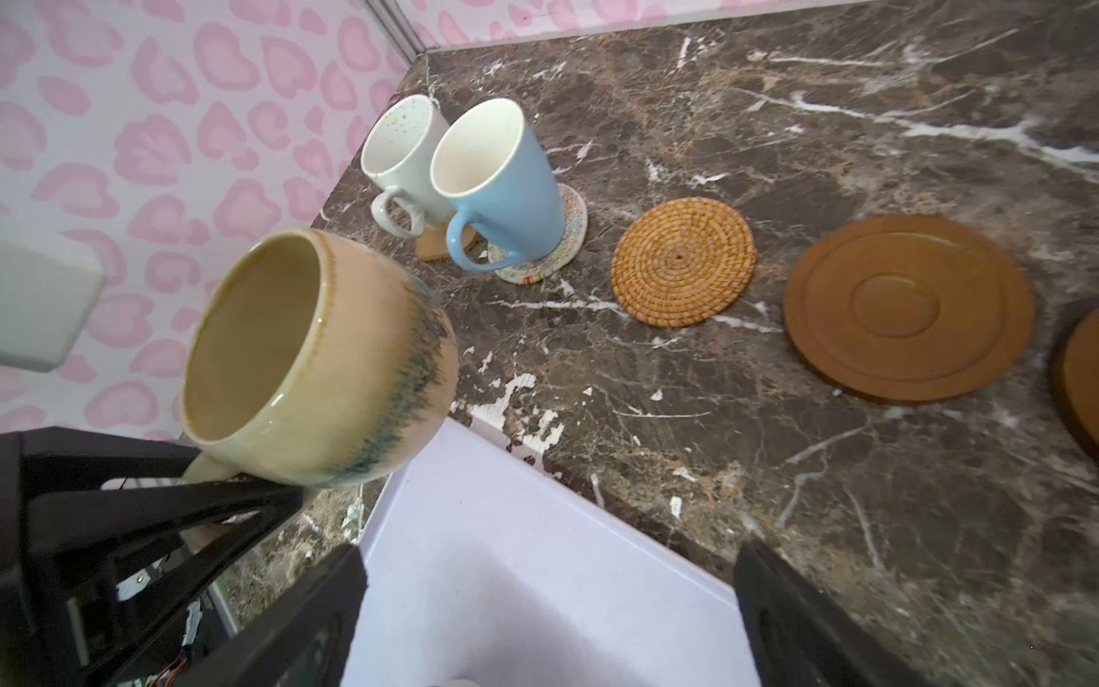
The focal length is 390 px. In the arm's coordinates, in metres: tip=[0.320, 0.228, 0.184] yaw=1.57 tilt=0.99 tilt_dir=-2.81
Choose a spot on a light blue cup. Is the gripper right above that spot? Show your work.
Light blue cup: pixel (478, 141)
Where the gripper would land: (665, 548)
Offset right in the image ≈ -0.094 m
Offset up in the image ≈ 0.278 m
Image right, in the arm's axes = (cos(yaw), sin(yaw)) = (cos(1.57), sin(1.57)) = (0.001, 1.000)
Image up, in the arm's axes = (-sin(yaw), cos(yaw)) = (-1.000, 0.001)
Move = offset right × image right + offset up × image up = -0.094 × (0.001, 1.000) + 0.278 × (-1.000, 0.001) = (-0.278, -0.094) m
Target = tip + move = (0.320, 0.228) + (-0.278, -0.094) = (0.042, 0.134) m
Length of the move = √((-0.278)² + (-0.094)²) = 0.293 m
Lined up (within 0.02 m)? 0.293 ≥ 0.02, so no
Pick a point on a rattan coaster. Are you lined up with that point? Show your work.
Rattan coaster: pixel (684, 253)
Where the gripper would land: (665, 548)
Offset right in the image ≈ 0.040 m
Offset up in the image ≈ 0.190 m
Image right, in the arm's axes = (cos(yaw), sin(yaw)) = (cos(1.57), sin(1.57)) = (0.001, 1.000)
Image up, in the arm's axes = (-sin(yaw), cos(yaw)) = (-1.000, 0.001)
Move = offset right × image right + offset up × image up = 0.040 × (0.001, 1.000) + 0.190 × (-1.000, 0.001) = (-0.190, 0.040) m
Target = tip + move = (0.320, 0.228) + (-0.190, 0.040) = (0.130, 0.268) m
Length of the move = √((-0.190)² + 0.040²) = 0.194 m
Lined up (within 0.02 m)? 0.194 ≥ 0.02, so no
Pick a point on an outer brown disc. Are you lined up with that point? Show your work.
Outer brown disc: pixel (906, 304)
Where the gripper would land: (665, 548)
Offset right in the image ≈ 0.152 m
Offset up in the image ≈ 0.118 m
Image right, in the arm's axes = (cos(yaw), sin(yaw)) = (cos(1.57), sin(1.57)) = (0.001, 1.000)
Image up, in the arm's axes = (-sin(yaw), cos(yaw)) = (-1.000, 0.001)
Move = offset right × image right + offset up × image up = 0.152 × (0.001, 1.000) + 0.118 × (-1.000, 0.001) = (-0.118, 0.152) m
Target = tip + move = (0.320, 0.228) + (-0.118, 0.152) = (0.202, 0.380) m
Length of the move = √((-0.118)² + 0.152²) = 0.192 m
Lined up (within 0.02 m)? 0.192 ≥ 0.02, so no
